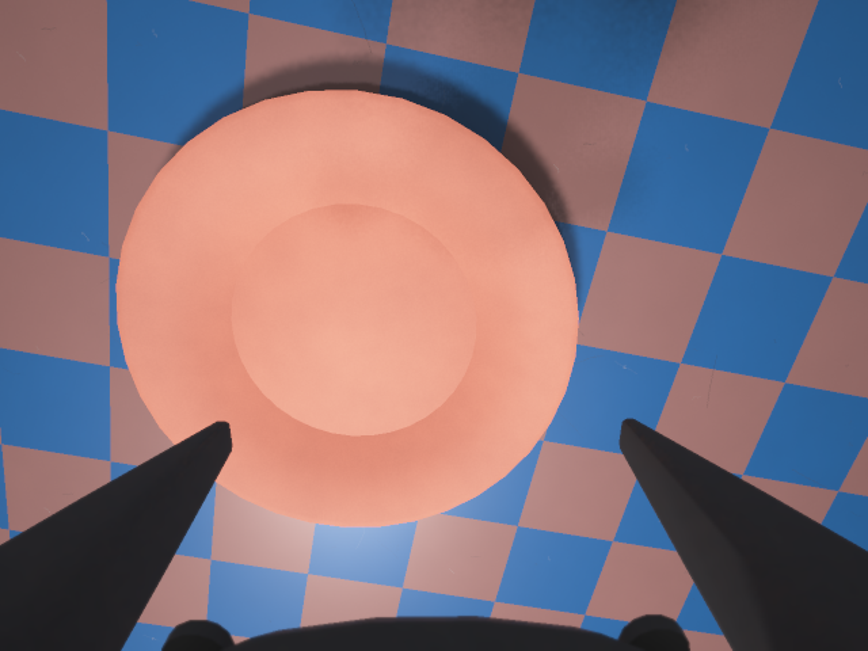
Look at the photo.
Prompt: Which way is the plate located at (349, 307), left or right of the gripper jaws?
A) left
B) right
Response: A) left

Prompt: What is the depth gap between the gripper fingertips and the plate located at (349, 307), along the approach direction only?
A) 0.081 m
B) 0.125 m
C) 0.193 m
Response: B) 0.125 m

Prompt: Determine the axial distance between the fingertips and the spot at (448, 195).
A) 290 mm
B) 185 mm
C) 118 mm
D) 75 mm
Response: C) 118 mm

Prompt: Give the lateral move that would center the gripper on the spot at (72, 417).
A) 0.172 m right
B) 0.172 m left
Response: B) 0.172 m left

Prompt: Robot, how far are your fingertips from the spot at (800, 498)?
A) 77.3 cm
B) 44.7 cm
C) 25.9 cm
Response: C) 25.9 cm

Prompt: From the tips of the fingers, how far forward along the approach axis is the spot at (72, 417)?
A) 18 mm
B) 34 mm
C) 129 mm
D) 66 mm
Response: C) 129 mm

